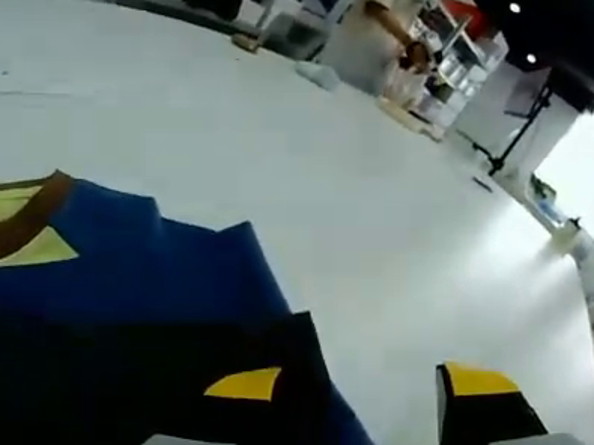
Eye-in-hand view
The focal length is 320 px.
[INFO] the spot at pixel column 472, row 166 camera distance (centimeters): 134
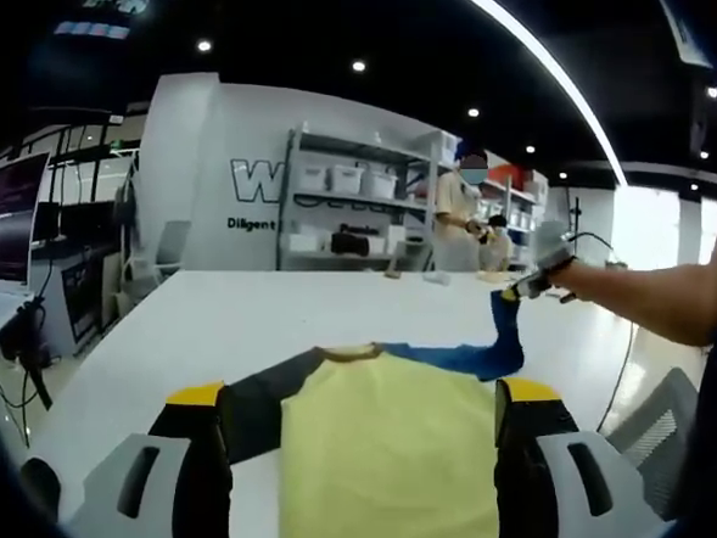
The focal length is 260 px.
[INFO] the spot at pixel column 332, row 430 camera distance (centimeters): 27
